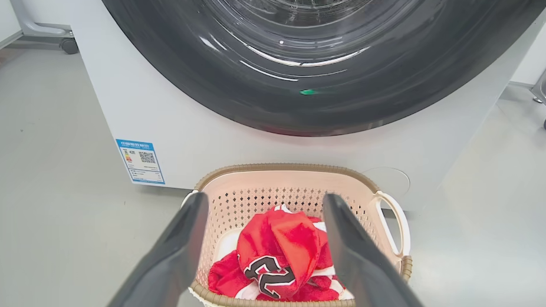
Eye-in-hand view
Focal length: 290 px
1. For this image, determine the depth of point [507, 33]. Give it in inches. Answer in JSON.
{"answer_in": 11.9}
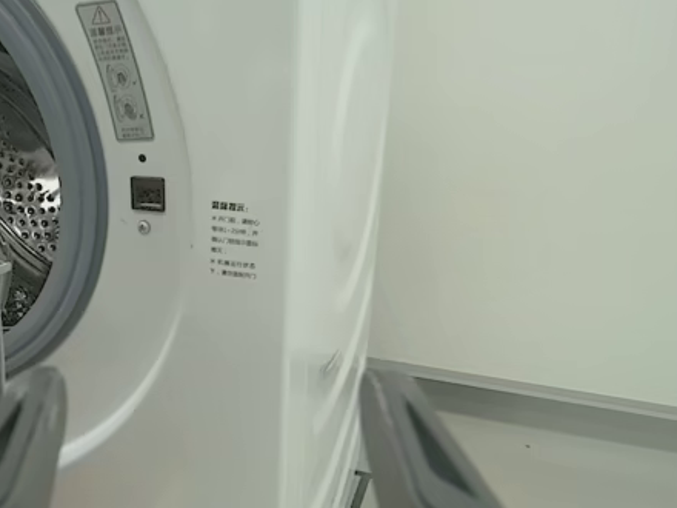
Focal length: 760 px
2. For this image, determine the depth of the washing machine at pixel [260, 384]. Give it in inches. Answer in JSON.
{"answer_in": 17.6}
